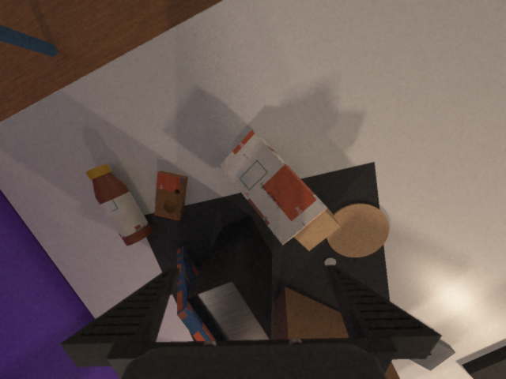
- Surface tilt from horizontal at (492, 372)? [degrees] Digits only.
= 0
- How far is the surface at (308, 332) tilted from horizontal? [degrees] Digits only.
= 90
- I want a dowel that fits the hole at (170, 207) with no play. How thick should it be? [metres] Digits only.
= 0.021
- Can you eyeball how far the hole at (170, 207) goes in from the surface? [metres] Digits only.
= 0.007
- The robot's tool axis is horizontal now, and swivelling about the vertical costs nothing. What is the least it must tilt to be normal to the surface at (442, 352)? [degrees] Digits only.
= 90
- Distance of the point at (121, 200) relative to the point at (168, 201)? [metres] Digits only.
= 0.064
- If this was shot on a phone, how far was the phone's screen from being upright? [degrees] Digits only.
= 72
